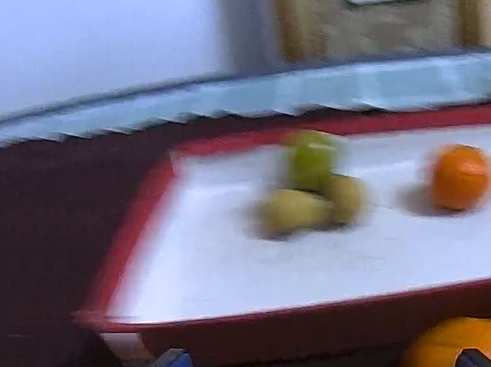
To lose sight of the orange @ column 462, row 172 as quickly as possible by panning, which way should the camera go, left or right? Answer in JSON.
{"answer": "left"}
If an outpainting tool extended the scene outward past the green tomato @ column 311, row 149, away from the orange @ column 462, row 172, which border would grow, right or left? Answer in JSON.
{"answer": "left"}
